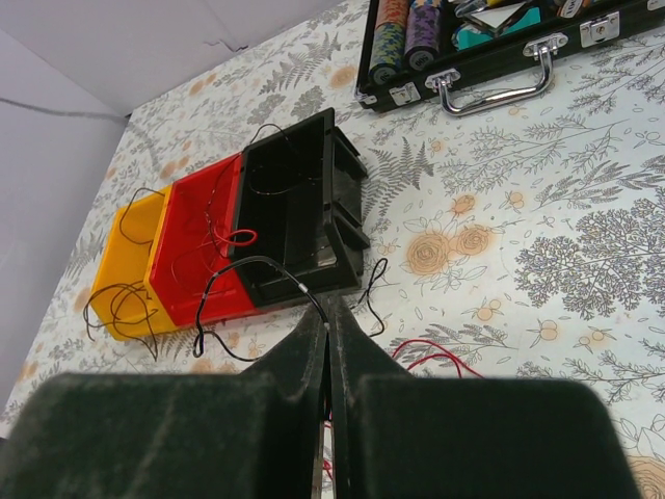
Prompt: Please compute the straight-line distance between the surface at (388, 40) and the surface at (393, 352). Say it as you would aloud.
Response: Fourteen inches

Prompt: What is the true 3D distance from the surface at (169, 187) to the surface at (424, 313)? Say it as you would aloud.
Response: Fourteen inches

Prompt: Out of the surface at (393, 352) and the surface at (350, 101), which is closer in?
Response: The surface at (393, 352)

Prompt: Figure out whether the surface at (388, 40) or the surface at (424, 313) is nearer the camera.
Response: The surface at (424, 313)

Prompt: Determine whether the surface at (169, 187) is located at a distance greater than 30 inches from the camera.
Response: No

